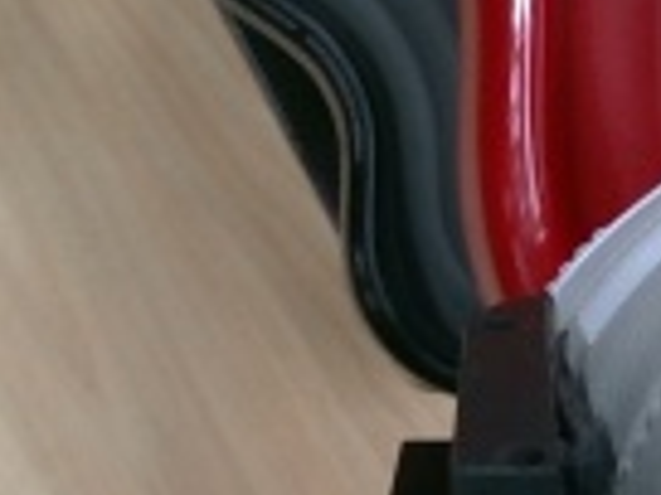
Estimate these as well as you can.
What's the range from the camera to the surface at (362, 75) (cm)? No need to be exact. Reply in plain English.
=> The camera is separated from the surface at (362, 75) by 41 centimeters.
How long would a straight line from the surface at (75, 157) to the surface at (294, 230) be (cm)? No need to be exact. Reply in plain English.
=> distance from the surface at (75, 157) to the surface at (294, 230) is roughly 10 centimeters
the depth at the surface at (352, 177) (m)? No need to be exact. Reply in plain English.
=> The surface at (352, 177) lies at roughly 0.41 meters from the camera.
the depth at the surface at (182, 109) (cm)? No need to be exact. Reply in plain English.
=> In camera coordinates, the surface at (182, 109) has a depth of 50 centimeters.
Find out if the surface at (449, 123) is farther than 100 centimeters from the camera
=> No
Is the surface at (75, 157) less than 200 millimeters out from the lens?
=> No
